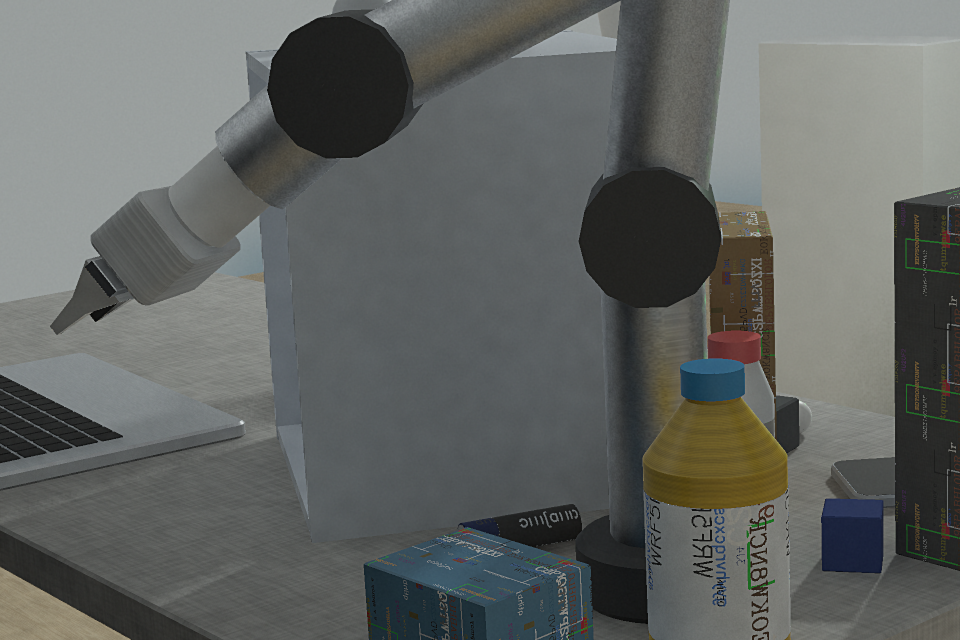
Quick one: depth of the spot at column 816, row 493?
Close to 1.100 m.
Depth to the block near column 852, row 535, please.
Its depth is about 0.959 m.
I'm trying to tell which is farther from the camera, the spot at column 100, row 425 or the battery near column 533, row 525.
Probably the spot at column 100, row 425.
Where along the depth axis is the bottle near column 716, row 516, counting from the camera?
It's 0.813 m away.
